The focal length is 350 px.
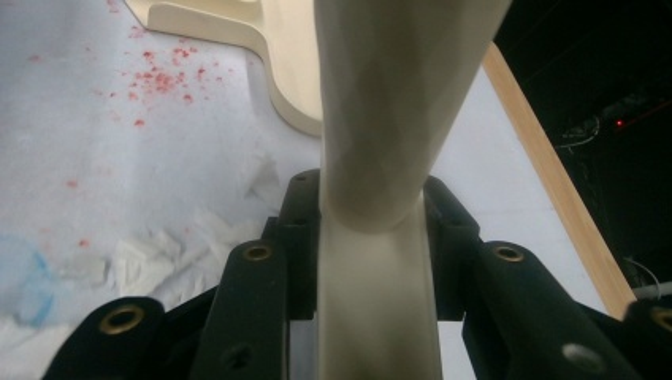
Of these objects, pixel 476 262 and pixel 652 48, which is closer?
pixel 476 262

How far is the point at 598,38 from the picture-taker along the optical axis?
111.9 cm

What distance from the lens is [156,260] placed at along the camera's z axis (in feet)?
0.508

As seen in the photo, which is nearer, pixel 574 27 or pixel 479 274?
pixel 479 274

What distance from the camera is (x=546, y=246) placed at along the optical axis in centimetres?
28.7

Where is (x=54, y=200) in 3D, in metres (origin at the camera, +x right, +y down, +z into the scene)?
(-0.123, 0.005, 0.149)

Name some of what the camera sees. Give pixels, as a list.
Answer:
- cream brush handle (397, 119)

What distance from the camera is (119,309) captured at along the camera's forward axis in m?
0.060

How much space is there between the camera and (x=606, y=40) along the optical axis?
44.00 inches

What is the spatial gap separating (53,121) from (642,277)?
170.4 centimetres

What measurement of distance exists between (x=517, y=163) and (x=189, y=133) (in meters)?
0.289

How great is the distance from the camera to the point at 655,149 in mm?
1336

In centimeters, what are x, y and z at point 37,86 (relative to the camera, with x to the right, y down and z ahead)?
(-14.7, -5.1, 16.8)

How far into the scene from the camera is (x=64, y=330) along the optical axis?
5.14 inches

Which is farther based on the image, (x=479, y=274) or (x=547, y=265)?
(x=547, y=265)

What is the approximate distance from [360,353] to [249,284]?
28mm

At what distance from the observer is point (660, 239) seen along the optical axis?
1.248 m

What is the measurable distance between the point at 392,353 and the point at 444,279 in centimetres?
2.2
